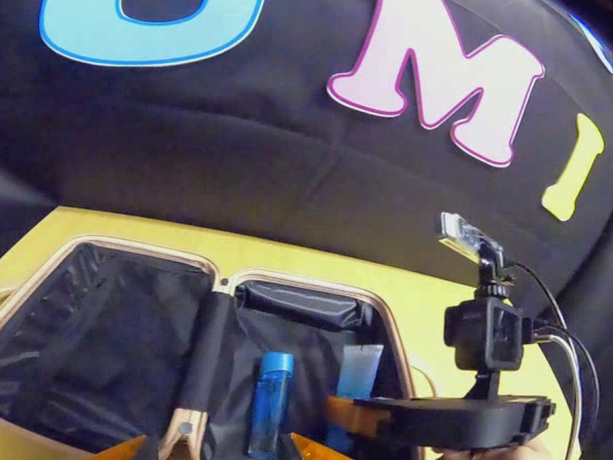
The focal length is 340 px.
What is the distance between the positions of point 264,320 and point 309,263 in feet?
0.688

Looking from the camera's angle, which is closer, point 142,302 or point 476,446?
point 476,446

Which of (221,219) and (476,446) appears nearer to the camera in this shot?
(476,446)

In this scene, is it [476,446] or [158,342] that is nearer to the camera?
[476,446]

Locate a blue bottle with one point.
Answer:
[270, 404]

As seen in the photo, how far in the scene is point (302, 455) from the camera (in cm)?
11.1

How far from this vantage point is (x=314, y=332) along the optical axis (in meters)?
0.450

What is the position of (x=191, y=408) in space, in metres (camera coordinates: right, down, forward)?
(-0.097, 0.182, 0.241)

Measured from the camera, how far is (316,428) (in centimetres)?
31.7

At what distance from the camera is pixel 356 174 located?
1.602ft

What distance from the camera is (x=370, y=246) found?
23.91 inches

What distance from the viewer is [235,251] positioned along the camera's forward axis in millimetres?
580

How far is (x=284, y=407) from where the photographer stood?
0.319 meters

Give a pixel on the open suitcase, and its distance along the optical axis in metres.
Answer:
[182, 422], 0.224 metres

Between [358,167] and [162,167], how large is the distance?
11.44 inches

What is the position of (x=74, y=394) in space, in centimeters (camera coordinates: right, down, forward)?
(-22.4, 18.1, 22.4)

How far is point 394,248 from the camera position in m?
0.613

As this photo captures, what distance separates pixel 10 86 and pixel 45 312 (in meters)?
0.394

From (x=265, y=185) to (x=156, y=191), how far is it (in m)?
0.180
